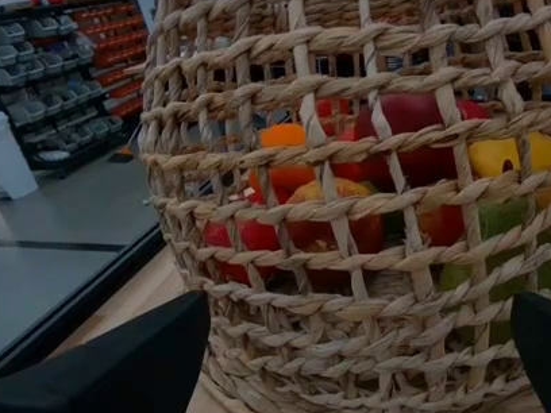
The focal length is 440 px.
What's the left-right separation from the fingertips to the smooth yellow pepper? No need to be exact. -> 61 mm right
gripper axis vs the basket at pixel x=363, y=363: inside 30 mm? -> No
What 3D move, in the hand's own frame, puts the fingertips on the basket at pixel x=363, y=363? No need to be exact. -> 5 mm right, 69 mm down, 76 mm forward
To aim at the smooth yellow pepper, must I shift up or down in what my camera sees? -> Up
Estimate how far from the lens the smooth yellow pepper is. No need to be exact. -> 195 mm
